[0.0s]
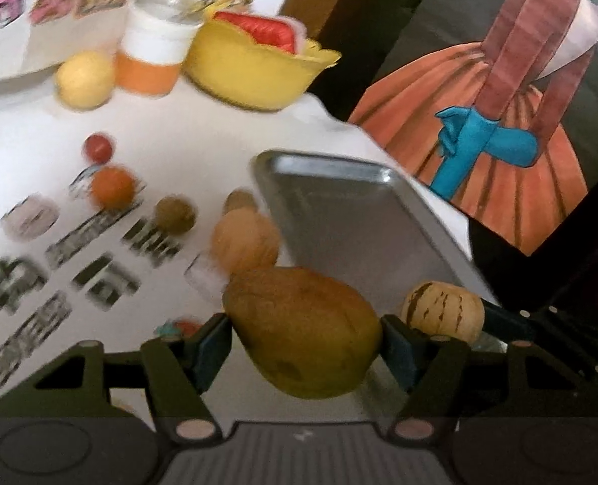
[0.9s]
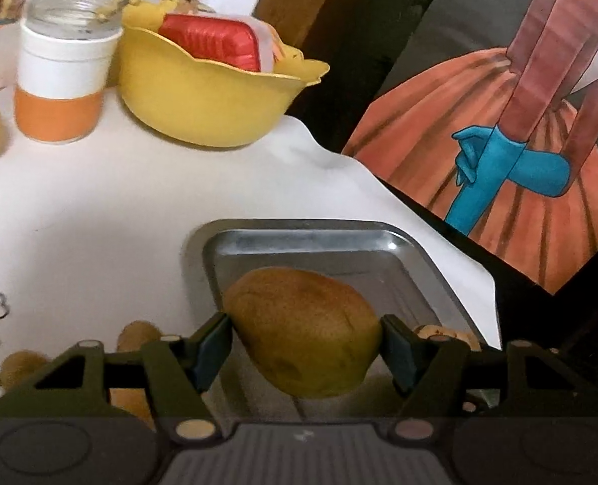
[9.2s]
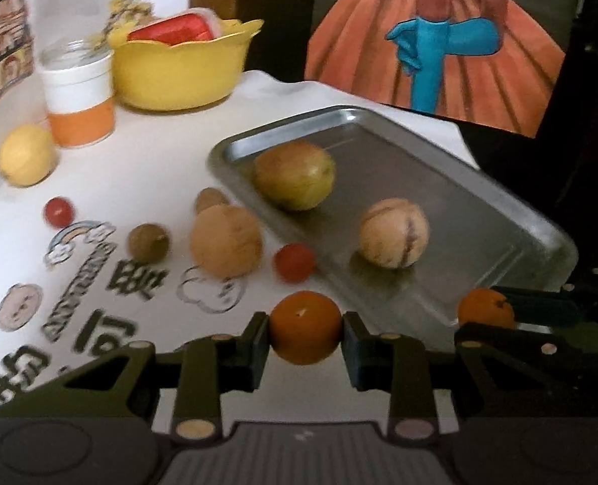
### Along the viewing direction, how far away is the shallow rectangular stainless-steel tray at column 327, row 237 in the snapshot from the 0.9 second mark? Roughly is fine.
29 centimeters

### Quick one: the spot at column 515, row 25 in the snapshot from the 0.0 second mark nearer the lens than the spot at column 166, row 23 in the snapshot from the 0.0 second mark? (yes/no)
no

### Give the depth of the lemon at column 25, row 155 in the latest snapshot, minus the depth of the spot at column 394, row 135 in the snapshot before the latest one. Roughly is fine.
-39 centimeters

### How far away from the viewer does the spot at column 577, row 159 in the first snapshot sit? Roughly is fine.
68 centimeters

